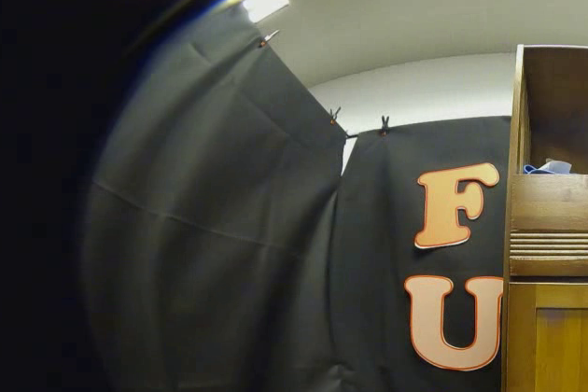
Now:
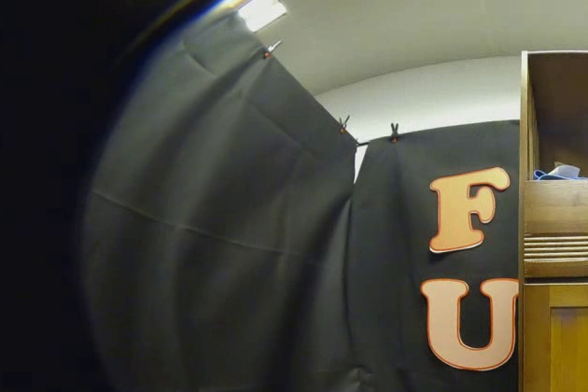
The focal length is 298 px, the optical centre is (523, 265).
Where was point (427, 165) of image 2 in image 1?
[415, 159]
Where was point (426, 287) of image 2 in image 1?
[409, 283]
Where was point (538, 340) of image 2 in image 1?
[522, 341]
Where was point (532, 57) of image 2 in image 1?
[528, 50]
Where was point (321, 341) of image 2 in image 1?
[302, 336]
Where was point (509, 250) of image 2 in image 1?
[495, 248]
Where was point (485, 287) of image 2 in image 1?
[470, 285]
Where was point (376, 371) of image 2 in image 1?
[357, 368]
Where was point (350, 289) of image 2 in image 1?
[333, 284]
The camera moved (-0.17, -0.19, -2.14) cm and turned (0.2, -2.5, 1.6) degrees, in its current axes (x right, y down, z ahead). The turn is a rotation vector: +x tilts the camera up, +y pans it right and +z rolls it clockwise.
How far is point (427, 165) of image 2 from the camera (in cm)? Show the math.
In image 1: (415, 159)
Lens distortion: too large to triangulate
Depth by eye ≈ 102.4 cm
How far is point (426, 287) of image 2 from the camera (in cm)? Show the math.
In image 1: (409, 283)
Lens distortion: small
With the camera's turn undone = (409, 283) rotated by (-0.2, 2.5, -1.6) degrees = (424, 287)
Disparity in x = 424 - 426 = -2 px, too small to triangulate
Depth by eye ≈ 89.5 cm
